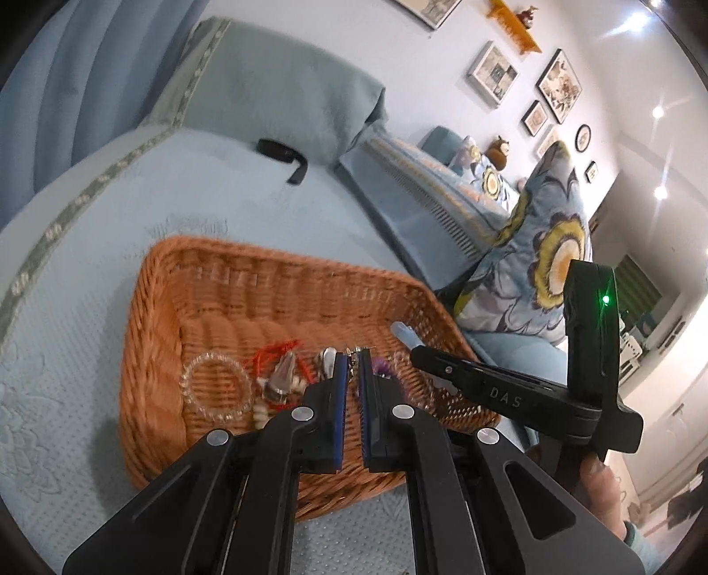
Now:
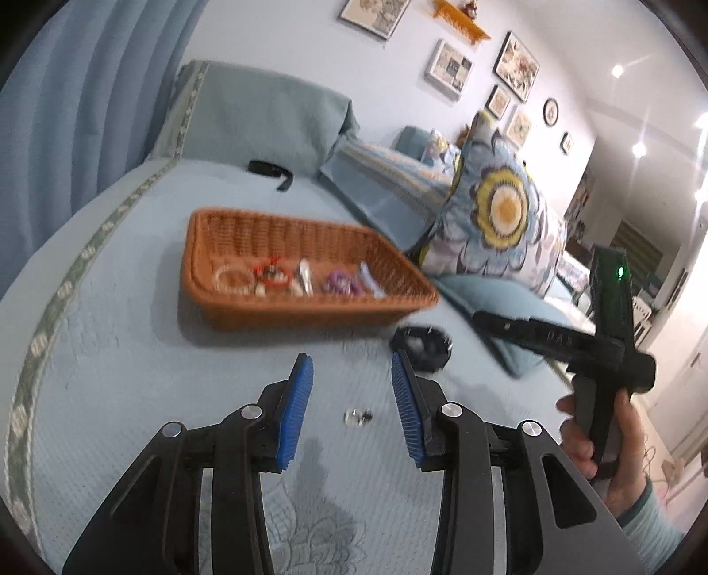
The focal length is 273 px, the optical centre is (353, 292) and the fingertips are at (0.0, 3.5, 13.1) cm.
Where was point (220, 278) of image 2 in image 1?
[194, 381]
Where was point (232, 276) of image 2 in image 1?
[215, 376]
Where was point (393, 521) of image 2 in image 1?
out of view
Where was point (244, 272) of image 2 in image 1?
[235, 371]
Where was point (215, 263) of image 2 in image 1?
[187, 336]
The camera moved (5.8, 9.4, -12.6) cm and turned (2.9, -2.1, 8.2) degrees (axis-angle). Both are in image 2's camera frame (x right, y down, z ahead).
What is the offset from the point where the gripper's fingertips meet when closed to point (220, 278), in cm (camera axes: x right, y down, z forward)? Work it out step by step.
In image 1: (194, 381)
Lens distortion: too large to triangulate
Depth by eye ≈ 27.7 cm
Right of the camera ≈ -14.8 cm
Down from the camera ≈ -1.6 cm
From the fingertips = (right, down, depth) - fingertips = (-14.8, -1.6, 27.7) - (0.0, 3.5, 13.1) = (-14.8, -5.1, 14.6) cm
Between the fingers? no
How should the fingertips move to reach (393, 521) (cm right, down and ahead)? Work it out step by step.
In image 1: out of view, so can't triangulate
Depth by eye ≈ 14.7 cm
Right of the camera ≈ 2.9 cm
Down from the camera ≈ 17.0 cm
From the fingertips = (right, down, depth) - fingertips = (2.9, 17.0, 14.7) - (0.0, 3.5, 13.1) = (2.9, 13.5, 1.6) cm
Between the fingers? no
